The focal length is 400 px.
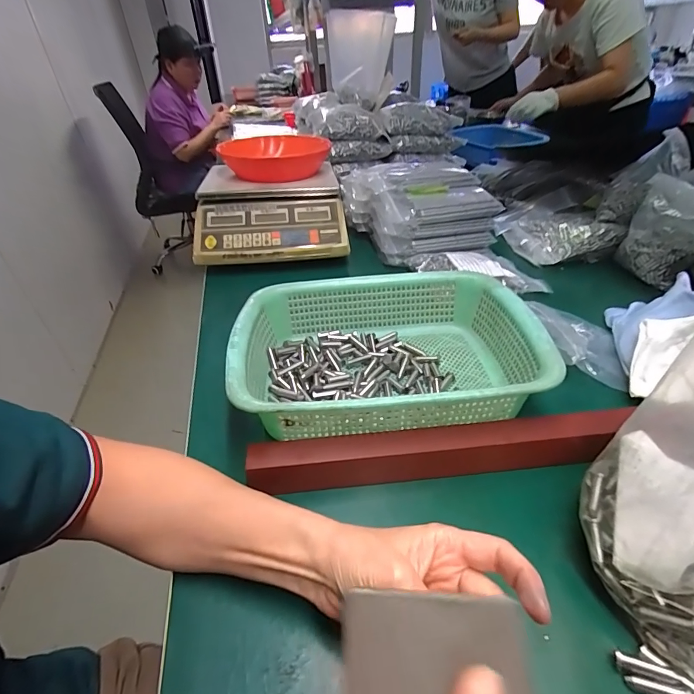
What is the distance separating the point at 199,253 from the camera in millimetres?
631

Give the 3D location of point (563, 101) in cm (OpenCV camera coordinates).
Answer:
(66.8, -75.9, 122.5)

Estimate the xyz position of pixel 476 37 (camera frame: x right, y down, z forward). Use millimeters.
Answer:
(537, -1281, 1641)

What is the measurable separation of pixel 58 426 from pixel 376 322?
0.342 meters

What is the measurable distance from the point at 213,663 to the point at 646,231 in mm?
733

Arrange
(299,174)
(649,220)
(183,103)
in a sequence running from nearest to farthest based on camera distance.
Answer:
(649,220) < (299,174) < (183,103)

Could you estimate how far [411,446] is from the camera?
12.86 inches

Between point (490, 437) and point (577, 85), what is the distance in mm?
1382

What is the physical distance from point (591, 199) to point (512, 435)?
24.99 inches

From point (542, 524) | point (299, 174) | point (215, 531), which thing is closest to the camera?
point (215, 531)

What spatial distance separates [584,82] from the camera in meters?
1.221

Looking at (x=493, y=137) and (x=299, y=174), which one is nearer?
(x=299, y=174)

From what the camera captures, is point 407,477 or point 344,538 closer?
point 344,538

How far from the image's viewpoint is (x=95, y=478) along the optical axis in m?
0.280

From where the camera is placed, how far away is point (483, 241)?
2.233 ft

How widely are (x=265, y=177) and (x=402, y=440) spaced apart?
1.826 ft

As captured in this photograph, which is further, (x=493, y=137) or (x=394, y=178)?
(x=493, y=137)

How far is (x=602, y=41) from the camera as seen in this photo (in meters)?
1.120

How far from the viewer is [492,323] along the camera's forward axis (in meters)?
0.454

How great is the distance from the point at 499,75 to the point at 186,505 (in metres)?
2.321

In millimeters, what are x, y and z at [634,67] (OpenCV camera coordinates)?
(883, -860, 1220)

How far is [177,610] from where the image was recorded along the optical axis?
0.867 ft

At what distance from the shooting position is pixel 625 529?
0.815ft
